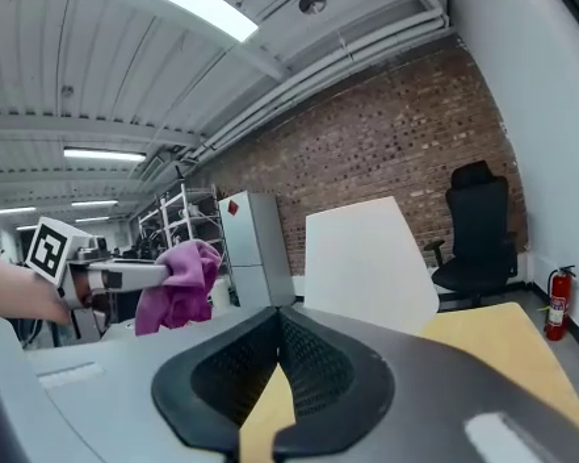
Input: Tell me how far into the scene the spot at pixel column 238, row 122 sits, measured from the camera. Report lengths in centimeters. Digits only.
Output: 230.0
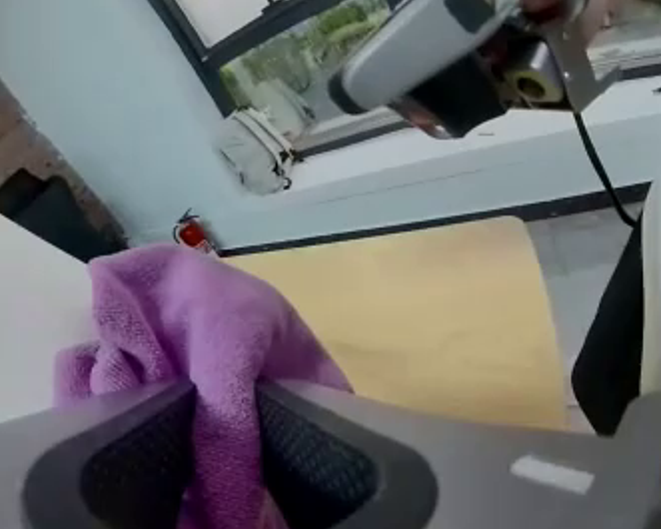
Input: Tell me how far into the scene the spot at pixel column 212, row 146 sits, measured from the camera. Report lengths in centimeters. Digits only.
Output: 124.6
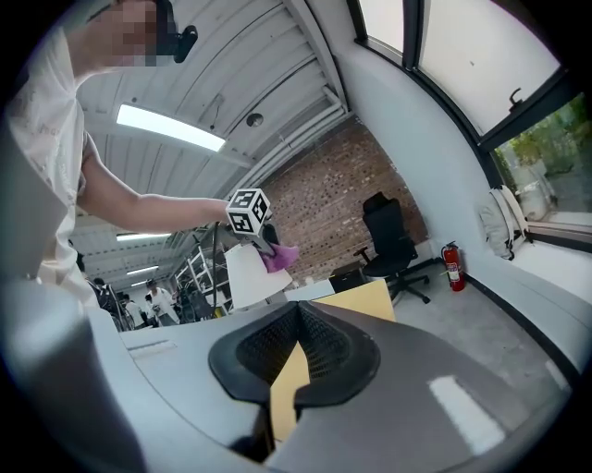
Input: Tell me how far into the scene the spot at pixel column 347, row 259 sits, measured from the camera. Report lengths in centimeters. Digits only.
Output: 206.0
